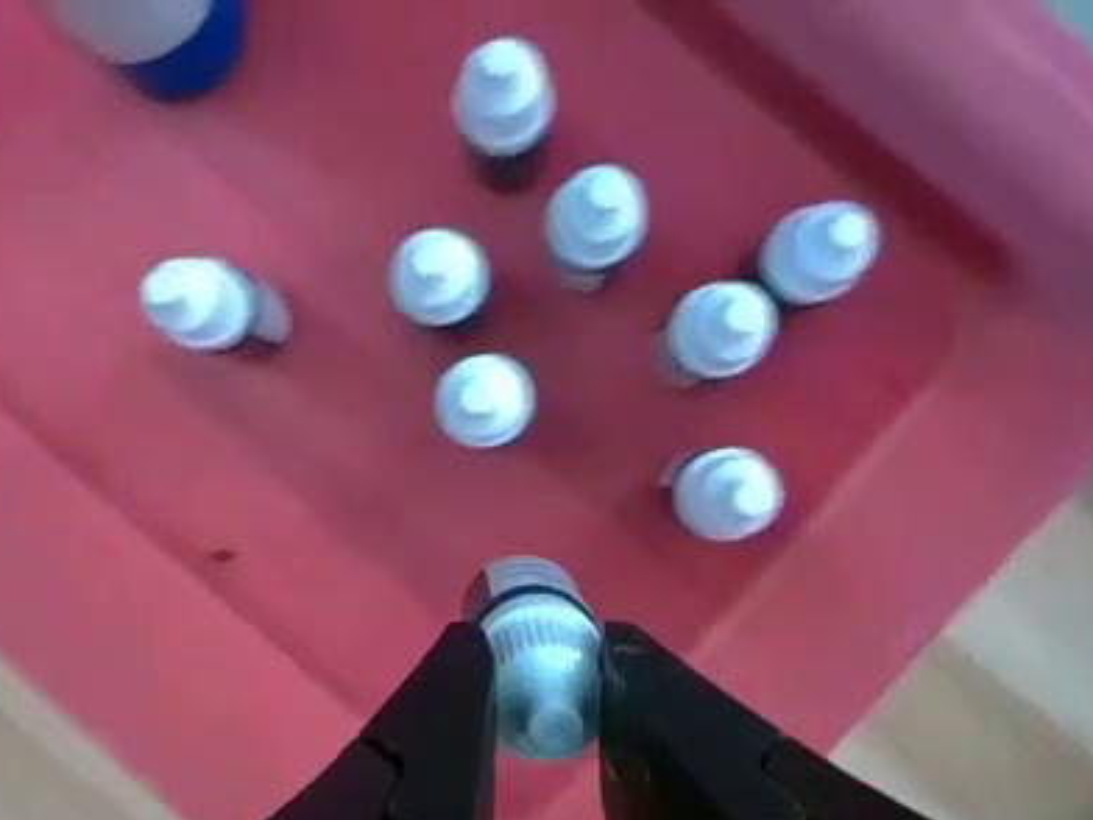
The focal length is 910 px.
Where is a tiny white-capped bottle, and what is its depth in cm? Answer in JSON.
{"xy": [439, 277], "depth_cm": 16.4}
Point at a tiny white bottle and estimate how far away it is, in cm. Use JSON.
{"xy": [723, 316], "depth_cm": 15.7}
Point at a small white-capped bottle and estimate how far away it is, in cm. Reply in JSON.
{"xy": [595, 221], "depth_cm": 16.0}
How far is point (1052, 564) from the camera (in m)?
0.198
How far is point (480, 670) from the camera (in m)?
0.090
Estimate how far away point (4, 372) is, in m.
0.218
